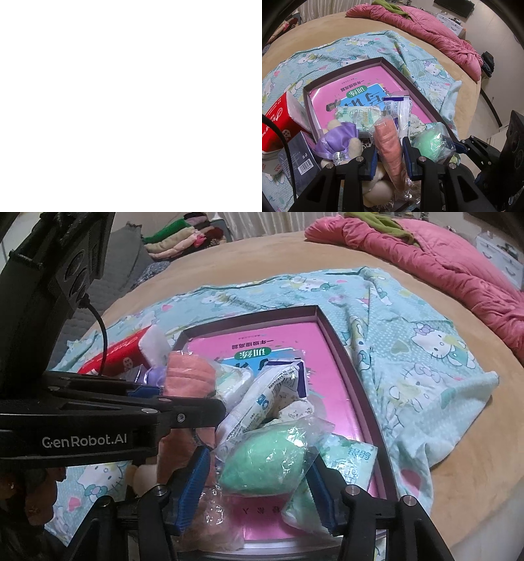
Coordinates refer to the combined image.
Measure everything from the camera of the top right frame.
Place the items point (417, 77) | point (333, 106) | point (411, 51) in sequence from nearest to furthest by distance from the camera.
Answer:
1. point (333, 106)
2. point (417, 77)
3. point (411, 51)

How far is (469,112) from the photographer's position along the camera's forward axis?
0.300 m

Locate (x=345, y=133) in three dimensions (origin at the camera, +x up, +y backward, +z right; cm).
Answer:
(-2.2, -10.6, -5.4)

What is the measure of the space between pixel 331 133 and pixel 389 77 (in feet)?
0.676

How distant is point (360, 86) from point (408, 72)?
0.427ft

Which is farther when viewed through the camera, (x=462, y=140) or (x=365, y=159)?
(x=462, y=140)

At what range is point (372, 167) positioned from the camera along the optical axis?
0.239 feet

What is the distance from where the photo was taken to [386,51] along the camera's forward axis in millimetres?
310

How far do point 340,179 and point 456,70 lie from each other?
0.579 meters

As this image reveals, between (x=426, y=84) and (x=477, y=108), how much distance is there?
0.303 meters

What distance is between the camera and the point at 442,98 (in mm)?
266

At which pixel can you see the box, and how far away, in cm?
(306,99), 14.9 cm

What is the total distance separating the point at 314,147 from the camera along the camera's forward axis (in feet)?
0.343

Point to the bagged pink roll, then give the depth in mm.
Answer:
(389,146), 88 mm

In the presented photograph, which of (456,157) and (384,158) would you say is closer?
(384,158)

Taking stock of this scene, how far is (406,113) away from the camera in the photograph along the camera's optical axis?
152mm

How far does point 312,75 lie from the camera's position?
0.206m

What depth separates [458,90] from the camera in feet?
1.077

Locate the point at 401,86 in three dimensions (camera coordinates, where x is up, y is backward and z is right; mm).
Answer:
(70, -249, 25)
